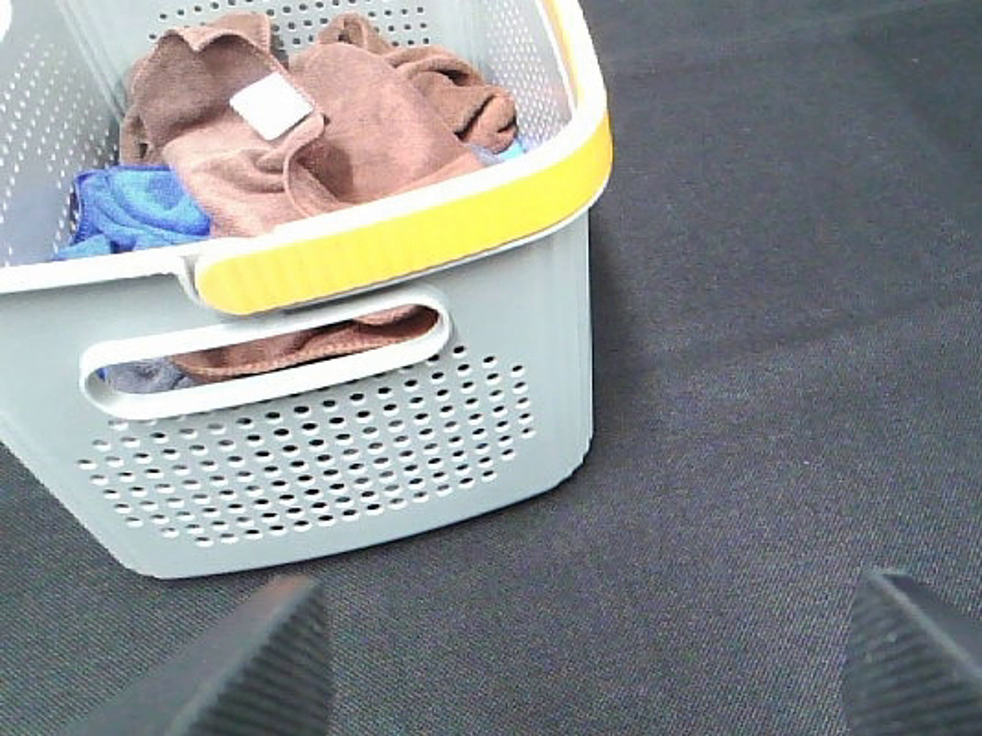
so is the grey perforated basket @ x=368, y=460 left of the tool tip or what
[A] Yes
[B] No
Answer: A
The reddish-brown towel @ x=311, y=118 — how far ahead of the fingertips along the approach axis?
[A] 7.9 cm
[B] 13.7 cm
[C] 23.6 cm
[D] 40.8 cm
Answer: D
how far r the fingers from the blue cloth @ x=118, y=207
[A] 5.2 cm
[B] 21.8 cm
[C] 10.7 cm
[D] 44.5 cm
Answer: D
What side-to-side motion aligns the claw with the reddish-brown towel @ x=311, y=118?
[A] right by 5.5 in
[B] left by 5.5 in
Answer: B
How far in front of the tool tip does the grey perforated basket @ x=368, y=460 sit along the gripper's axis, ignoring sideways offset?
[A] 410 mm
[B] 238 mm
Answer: B
